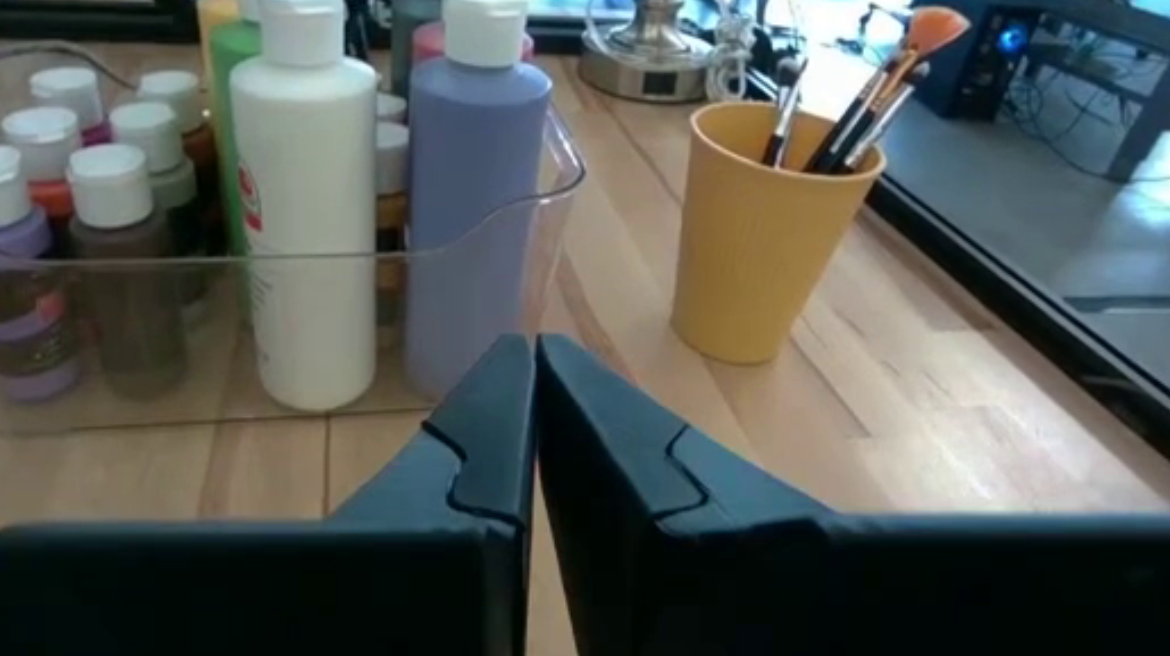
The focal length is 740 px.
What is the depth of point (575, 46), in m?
0.754
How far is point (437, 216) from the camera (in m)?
0.265
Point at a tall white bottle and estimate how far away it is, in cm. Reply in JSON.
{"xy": [303, 91], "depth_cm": 22.9}
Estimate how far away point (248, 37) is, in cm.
27.1
